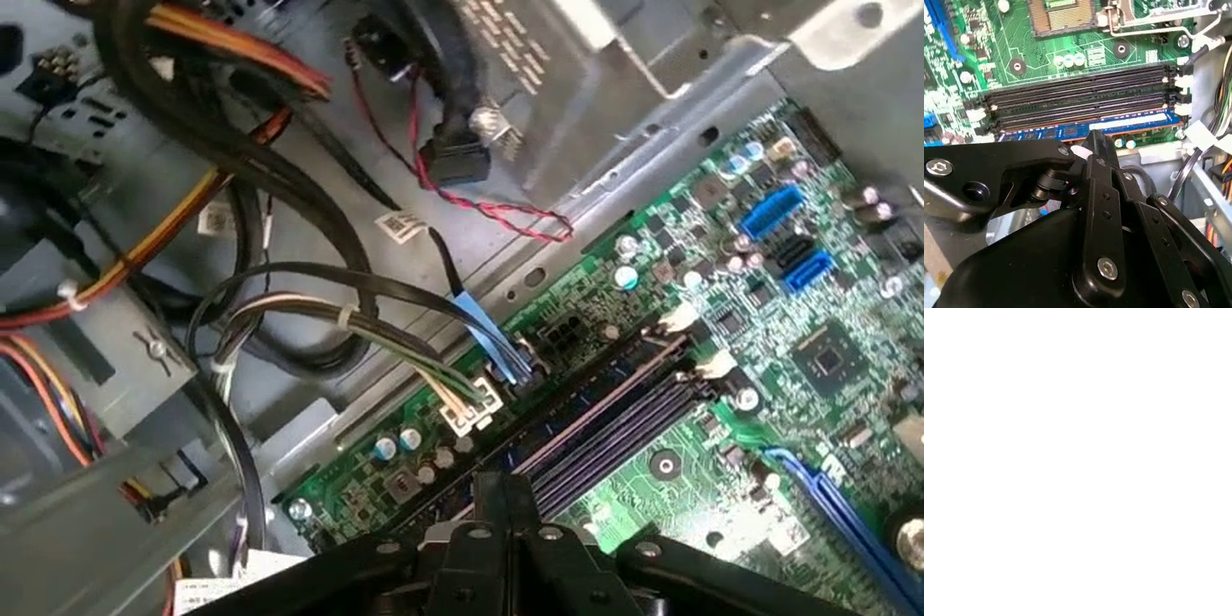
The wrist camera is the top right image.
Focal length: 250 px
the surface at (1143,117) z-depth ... 17.8 centimeters
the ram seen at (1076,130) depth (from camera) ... 18.0 centimeters
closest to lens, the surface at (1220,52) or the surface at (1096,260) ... The surface at (1096,260)
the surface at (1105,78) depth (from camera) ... 18.4 centimeters
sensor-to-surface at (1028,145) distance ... 10.3 centimeters
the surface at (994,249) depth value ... 6.2 centimeters
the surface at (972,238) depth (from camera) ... 6.8 centimeters
